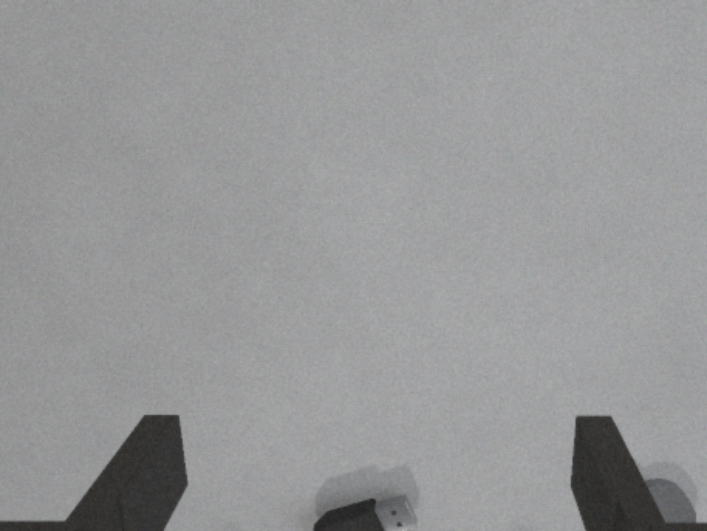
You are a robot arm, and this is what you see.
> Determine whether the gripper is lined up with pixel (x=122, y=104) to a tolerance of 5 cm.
no
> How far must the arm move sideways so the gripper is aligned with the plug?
left 1.0 cm
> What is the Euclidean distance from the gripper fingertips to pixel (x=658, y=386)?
approx. 11.6 cm
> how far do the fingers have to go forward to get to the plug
approx. 6.7 cm
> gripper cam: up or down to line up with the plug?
down
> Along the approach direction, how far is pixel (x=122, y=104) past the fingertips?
approx. 7.2 cm
